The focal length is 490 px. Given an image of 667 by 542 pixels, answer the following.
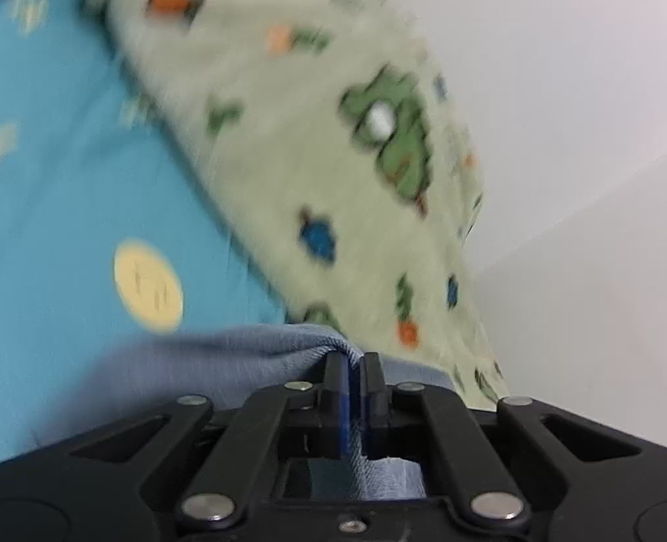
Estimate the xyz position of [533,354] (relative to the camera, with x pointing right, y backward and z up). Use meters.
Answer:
(0.433, -0.996, -0.185)

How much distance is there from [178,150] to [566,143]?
3.261 feet

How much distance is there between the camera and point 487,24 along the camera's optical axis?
37.17 inches

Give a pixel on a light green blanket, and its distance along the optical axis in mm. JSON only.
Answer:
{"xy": [315, 112], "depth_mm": 509}

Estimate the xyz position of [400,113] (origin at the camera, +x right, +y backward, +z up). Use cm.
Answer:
(8.6, -60.2, 20.2)

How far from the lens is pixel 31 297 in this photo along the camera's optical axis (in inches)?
9.82

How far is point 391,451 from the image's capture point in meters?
0.10

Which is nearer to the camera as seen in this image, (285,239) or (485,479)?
(485,479)

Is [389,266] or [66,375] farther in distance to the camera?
[389,266]

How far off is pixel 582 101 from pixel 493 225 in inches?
15.76

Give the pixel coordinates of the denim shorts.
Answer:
(224, 356)

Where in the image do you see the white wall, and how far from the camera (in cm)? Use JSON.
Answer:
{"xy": [571, 27], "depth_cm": 92.9}

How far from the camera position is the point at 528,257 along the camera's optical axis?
121.2cm

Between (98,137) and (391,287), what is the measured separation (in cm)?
35.4

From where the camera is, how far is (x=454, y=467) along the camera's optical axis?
0.231 feet

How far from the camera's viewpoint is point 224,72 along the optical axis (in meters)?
0.46

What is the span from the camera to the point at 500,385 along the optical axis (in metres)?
0.79

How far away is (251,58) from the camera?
47.4 centimetres

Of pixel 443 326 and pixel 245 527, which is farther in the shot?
pixel 443 326

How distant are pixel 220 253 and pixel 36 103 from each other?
0.711 ft
